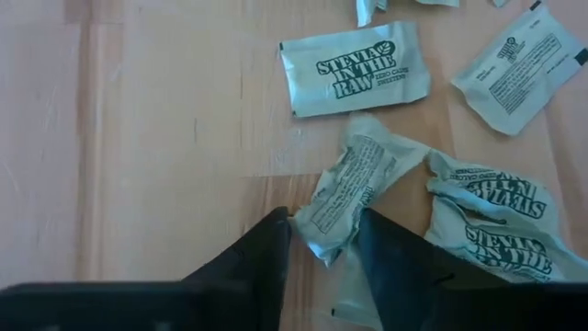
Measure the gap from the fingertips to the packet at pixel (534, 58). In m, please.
0.116 m
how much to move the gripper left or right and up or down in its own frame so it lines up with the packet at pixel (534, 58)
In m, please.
right 0.093 m and up 0.057 m
